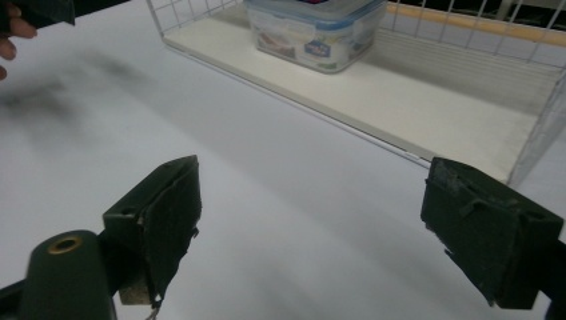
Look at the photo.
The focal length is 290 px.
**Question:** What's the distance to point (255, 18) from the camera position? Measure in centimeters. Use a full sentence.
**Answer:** Looking through the camera, point (255, 18) is about 28.4 centimeters away.

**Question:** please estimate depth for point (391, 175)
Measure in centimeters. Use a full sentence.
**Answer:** Point (391, 175) has a depth from the camera of 20.1 centimeters.

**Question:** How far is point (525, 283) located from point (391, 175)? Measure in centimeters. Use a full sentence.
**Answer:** The real-world distance between point (525, 283) and point (391, 175) is approximately 13.9 centimeters.

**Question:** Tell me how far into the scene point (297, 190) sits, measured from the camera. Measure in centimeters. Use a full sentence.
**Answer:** Point (297, 190) sits 19.9 centimeters from the camera.

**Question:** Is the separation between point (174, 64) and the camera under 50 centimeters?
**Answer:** Yep.

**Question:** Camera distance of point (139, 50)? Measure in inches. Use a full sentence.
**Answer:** The camera is separated from point (139, 50) by 14.9 inches.

